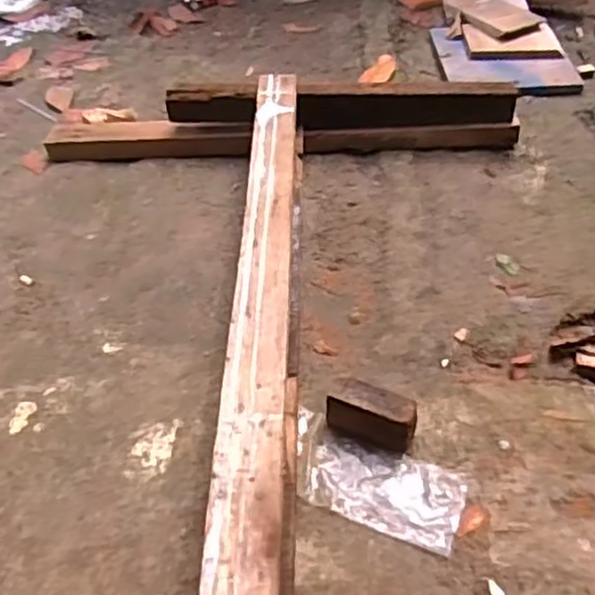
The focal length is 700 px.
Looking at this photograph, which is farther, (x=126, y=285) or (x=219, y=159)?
(x=219, y=159)

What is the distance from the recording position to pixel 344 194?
43.83 inches

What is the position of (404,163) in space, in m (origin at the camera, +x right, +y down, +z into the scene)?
(0.177, -0.222, 1.148)

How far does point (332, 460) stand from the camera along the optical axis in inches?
31.33

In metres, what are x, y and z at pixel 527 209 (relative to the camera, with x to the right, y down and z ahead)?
(0.351, -0.135, 1.055)

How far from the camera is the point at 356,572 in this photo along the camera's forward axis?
714 millimetres

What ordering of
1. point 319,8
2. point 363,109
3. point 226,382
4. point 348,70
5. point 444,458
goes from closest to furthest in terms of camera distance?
point 226,382 < point 444,458 < point 363,109 < point 348,70 < point 319,8

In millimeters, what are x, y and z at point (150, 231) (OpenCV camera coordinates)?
(-226, -102, 1084)

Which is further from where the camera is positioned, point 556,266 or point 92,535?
point 556,266

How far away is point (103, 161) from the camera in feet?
4.003

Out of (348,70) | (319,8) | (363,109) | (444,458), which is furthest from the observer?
(319,8)

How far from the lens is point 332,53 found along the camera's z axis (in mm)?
1450

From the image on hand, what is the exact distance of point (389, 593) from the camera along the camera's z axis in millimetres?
695

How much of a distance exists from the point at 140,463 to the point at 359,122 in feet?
2.092

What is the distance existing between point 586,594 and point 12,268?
85.5 cm

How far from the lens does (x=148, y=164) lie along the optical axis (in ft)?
3.965

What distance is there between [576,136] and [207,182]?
2.080ft

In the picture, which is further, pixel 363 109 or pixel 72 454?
pixel 363 109

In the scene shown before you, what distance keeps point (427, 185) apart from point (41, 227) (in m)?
0.611

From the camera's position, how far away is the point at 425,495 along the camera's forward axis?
2.471 ft

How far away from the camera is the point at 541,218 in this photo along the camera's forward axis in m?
1.041

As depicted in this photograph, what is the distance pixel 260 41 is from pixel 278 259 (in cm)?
87.2

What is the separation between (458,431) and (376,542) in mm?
164
